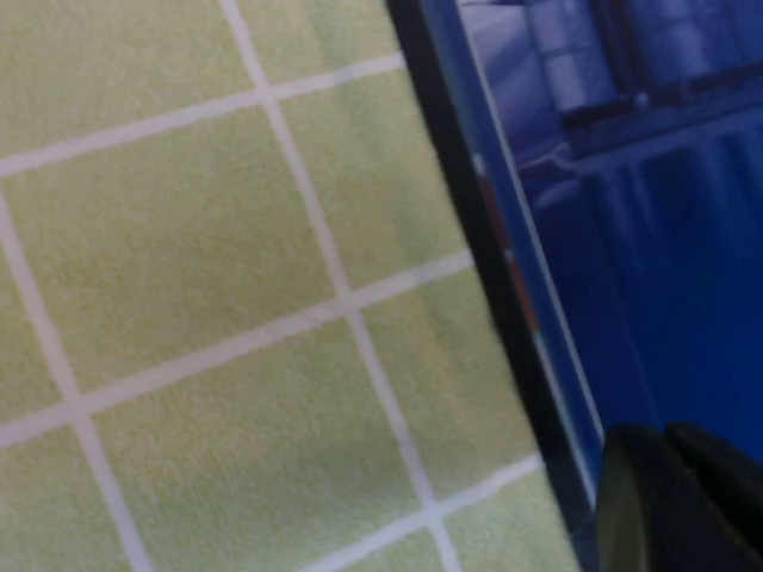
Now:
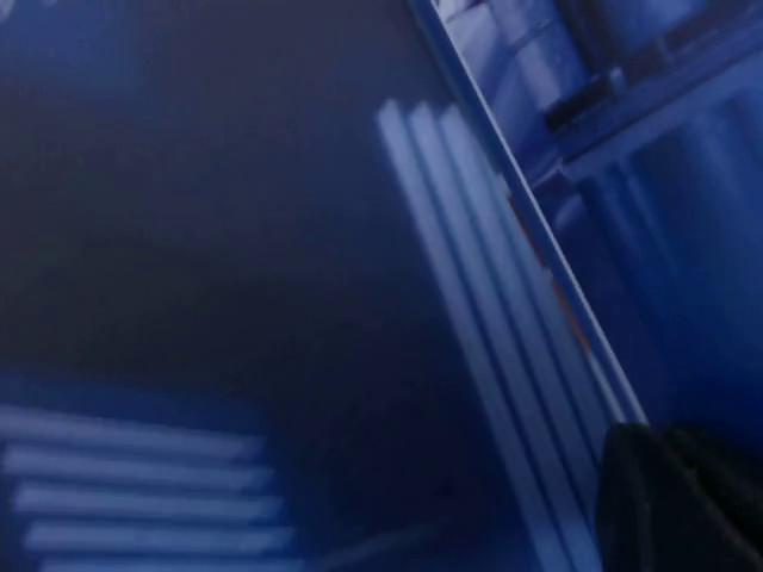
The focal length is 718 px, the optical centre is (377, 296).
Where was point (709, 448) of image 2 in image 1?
on the gripper
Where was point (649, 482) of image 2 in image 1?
on the gripper
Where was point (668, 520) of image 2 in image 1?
on the gripper
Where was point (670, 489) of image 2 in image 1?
on the gripper
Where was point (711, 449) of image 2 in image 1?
on the gripper
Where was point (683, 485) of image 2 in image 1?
on the gripper
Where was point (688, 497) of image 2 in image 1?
on the gripper
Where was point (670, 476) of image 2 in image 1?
on the gripper
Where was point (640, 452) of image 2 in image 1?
on the gripper
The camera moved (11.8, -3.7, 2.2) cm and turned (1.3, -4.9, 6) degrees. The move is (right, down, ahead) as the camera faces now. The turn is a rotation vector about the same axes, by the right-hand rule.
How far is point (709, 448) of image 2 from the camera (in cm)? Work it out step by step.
Match in image 1: it moves with the camera, so can't triangulate
Estimated depth: about 9.9 cm
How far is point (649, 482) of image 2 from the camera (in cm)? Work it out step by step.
Match in image 1: it moves with the camera, so can't triangulate
Estimated depth: about 9.1 cm
